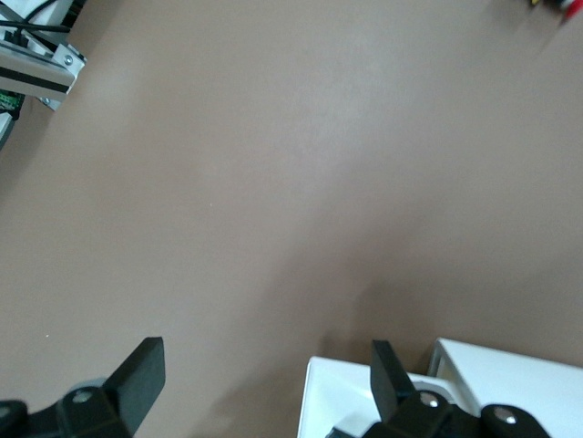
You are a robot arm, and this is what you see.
The z-distance from the camera to the point at (120,199) is 47.0 cm.
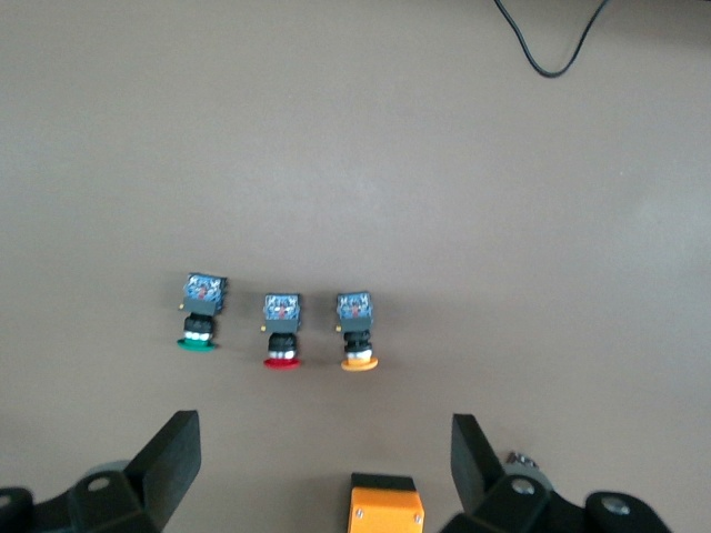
The z-distance from the camera to the point at (84,87) is 44.1 cm.
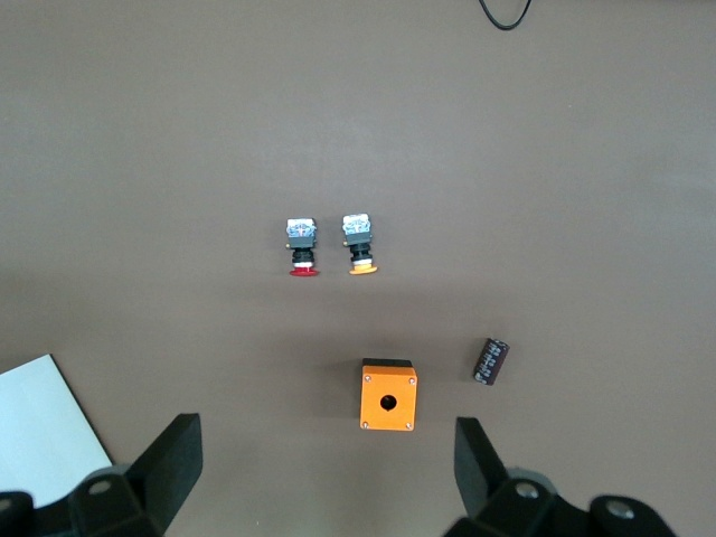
The z-distance from the camera to the point at (48,69) is 57.7 cm.
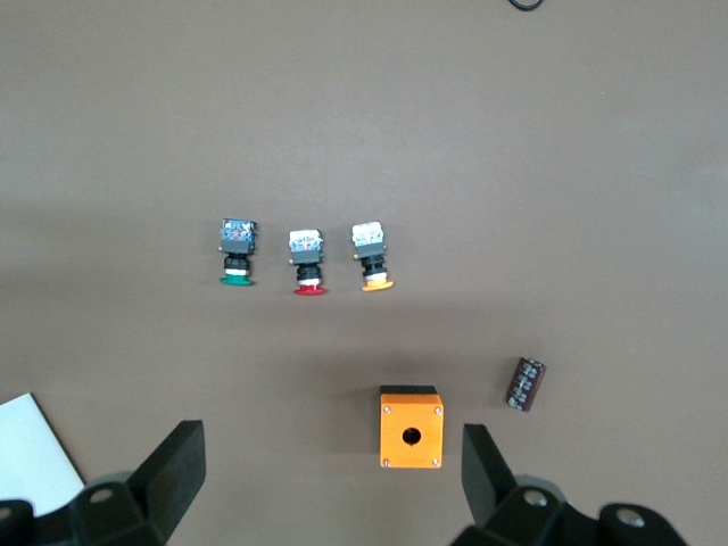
The z-distance from the camera to the point at (385,105) is 53.0 cm.
